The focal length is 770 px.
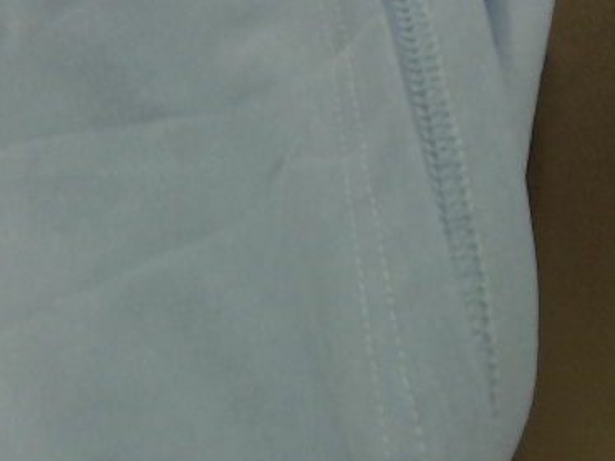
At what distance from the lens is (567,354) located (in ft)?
0.707

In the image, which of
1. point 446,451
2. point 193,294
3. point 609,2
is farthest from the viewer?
point 193,294

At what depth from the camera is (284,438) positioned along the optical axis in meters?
0.215

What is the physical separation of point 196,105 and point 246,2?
34 mm

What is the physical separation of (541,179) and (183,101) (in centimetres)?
10.8

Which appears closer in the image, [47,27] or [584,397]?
[584,397]

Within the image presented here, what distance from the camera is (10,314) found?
0.244 metres

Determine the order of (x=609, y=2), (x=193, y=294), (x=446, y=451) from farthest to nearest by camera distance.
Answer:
(x=193, y=294)
(x=609, y=2)
(x=446, y=451)

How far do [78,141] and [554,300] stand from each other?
5.93 inches

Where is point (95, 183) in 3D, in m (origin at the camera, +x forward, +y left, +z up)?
(0.239, 0.066, 0.015)

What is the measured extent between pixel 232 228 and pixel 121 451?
7.4cm

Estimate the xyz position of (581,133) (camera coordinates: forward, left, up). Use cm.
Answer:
(21.0, -7.6, 2.7)

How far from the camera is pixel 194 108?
233 mm

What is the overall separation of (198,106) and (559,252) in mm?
114

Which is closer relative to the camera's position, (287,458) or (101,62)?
(287,458)

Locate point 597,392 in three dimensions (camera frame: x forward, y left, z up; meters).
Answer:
(0.215, -0.081, -0.045)

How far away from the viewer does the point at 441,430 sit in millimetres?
168

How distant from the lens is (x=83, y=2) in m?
0.237

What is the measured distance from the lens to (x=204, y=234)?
23.0 centimetres

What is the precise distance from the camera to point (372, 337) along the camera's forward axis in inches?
7.36

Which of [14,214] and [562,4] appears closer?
[562,4]

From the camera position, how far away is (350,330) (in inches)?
7.65

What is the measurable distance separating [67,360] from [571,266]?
0.152 m
